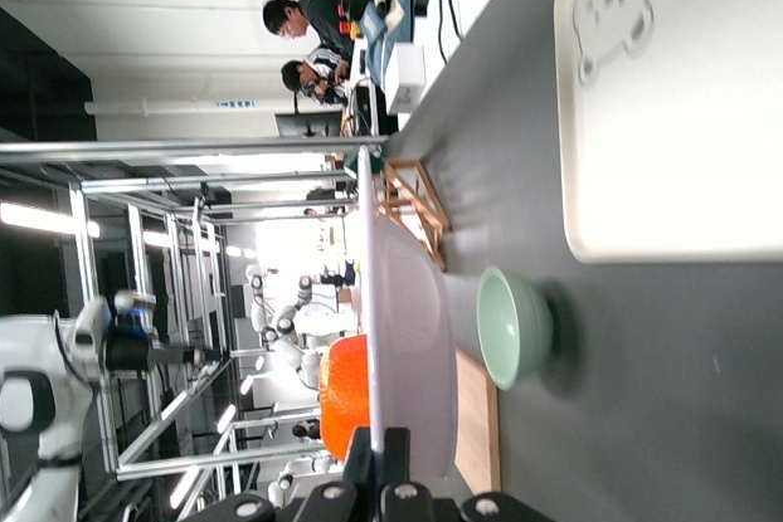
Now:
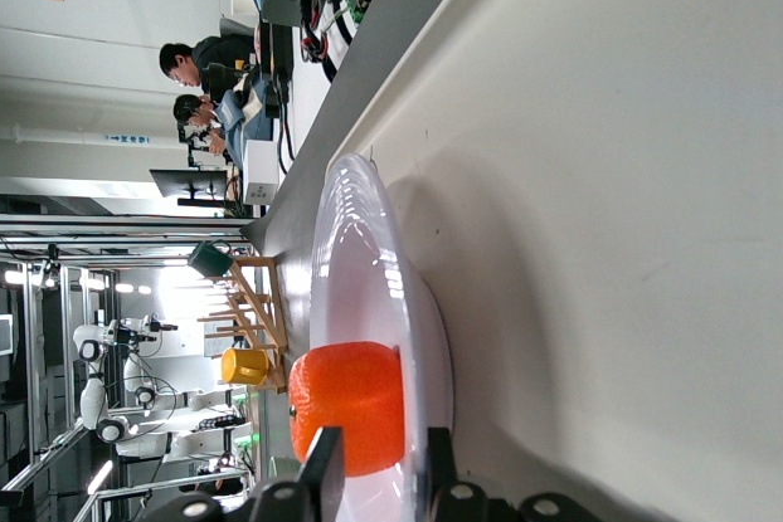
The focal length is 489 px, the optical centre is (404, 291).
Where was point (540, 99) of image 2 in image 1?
out of view
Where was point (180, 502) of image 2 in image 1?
on the gripper
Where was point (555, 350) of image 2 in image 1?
out of view
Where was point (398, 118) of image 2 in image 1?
out of view
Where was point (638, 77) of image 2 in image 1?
out of view
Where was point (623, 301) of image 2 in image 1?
out of view
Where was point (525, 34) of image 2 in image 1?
out of view
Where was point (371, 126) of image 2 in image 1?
out of view
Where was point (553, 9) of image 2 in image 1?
out of view
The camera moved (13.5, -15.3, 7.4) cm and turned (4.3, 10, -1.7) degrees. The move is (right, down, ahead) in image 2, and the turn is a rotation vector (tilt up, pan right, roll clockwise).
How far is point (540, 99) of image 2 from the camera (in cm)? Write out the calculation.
In image 1: out of view, so can't triangulate
Depth by eye ≈ 14.5 cm
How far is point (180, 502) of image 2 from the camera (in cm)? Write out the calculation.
In image 1: it moves with the camera, so can't triangulate
Depth by eye ≈ 11.1 cm
